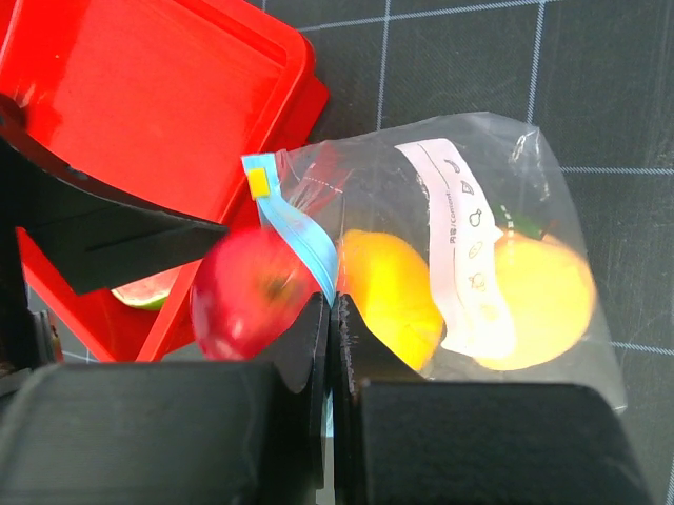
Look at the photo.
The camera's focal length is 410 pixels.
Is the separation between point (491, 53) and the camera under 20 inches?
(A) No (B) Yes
B
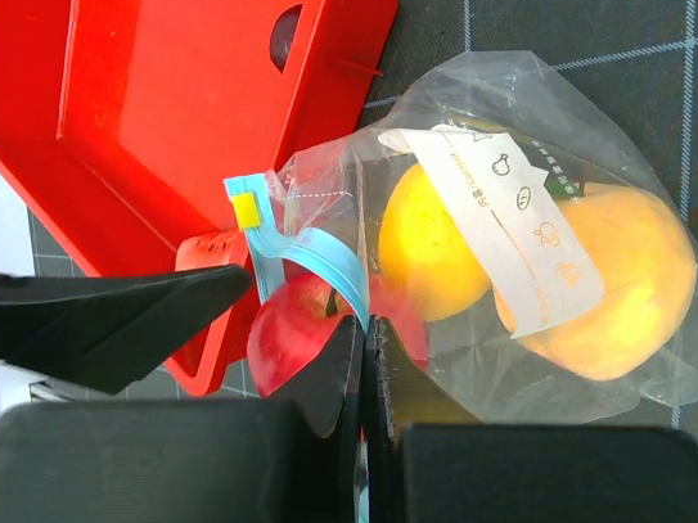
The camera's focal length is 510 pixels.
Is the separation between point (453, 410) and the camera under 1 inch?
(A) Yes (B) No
B
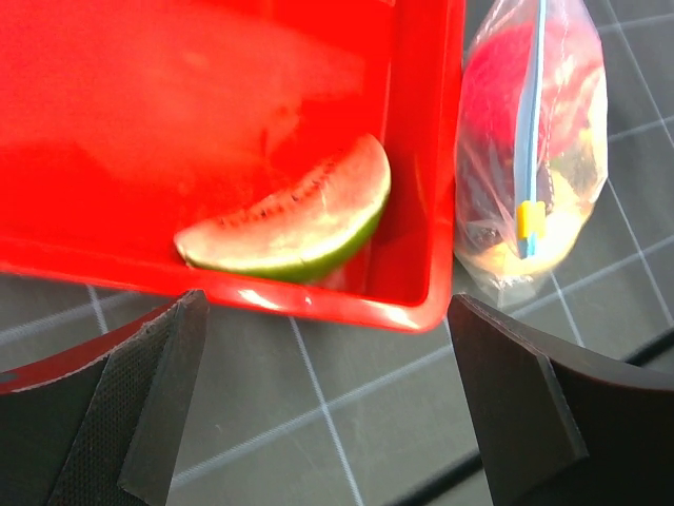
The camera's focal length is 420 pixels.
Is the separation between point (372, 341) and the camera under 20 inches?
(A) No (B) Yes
B
